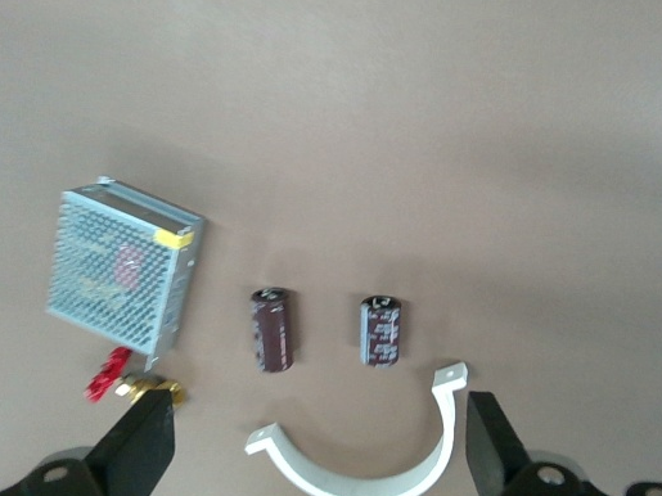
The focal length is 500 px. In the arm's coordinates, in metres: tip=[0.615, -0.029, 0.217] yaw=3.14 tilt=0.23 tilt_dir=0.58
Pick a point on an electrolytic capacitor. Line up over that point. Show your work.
Electrolytic capacitor: pixel (379, 309)
Spot straight below the gripper: (394, 249)
Gap right in the picture ~ -0.009 m
Gap up in the picture ~ -0.038 m
Picture right, in the arm's axes = (cos(yaw), sin(yaw)) = (cos(3.14), sin(3.14)) = (-1.000, 0.002)
Picture up, in the arm's axes = (-sin(yaw), cos(yaw)) = (-0.002, -1.000)
Move = gap right * picture right + gap up * picture up = -0.009 * (-1.000, 0.002) + (-0.038) * (-0.002, -1.000) = (0.009, 0.038) m
New position = tip + move = (0.615, -0.029) + (0.009, 0.038) = (0.624, 0.009) m
Length of the move = sqrt(0.009**2 + 0.038**2) = 0.039 m
Lined up before the move (within 0.02 m)? 0.039 >= 0.02, so no
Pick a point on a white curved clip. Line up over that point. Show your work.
White curved clip: pixel (354, 494)
Spot straight below the gripper: (394, 249)
Gap right in the picture ~ -0.035 m
Gap up in the picture ~ -0.212 m
Picture right, in the arm's axes = (cos(yaw), sin(yaw)) = (cos(3.14), sin(3.14)) = (-1.000, 0.002)
Picture up, in the arm's axes = (-sin(yaw), cos(yaw)) = (-0.002, -1.000)
Move = gap right * picture right + gap up * picture up = -0.035 * (-1.000, 0.002) + (-0.212) * (-0.002, -1.000) = (0.035, 0.212) m
New position = tip + move = (0.615, -0.029) + (0.035, 0.212) = (0.650, 0.183) m
Length of the move = sqrt(0.035**2 + 0.212**2) = 0.215 m
Lined up before the move (within 0.02 m)? 0.215 >= 0.02, so no
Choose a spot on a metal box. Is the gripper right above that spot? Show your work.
Metal box: pixel (125, 243)
Spot straight below the gripper: (394, 249)
Gap right in the picture ~ -0.203 m
Gap up in the picture ~ 0.009 m
Picture right, in the arm's axes = (cos(yaw), sin(yaw)) = (cos(3.14), sin(3.14)) = (-1.000, 0.002)
Picture up, in the arm's axes = (-sin(yaw), cos(yaw)) = (-0.002, -1.000)
Move = gap right * picture right + gap up * picture up = -0.203 * (-1.000, 0.002) + 0.009 * (-0.002, -1.000) = (0.203, -0.009) m
New position = tip + move = (0.615, -0.029) + (0.203, -0.009) = (0.818, -0.038) m
Length of the move = sqrt(0.203**2 + (-0.009)**2) = 0.203 m
Lined up (within 0.02 m)? 0.203 >= 0.02, so no
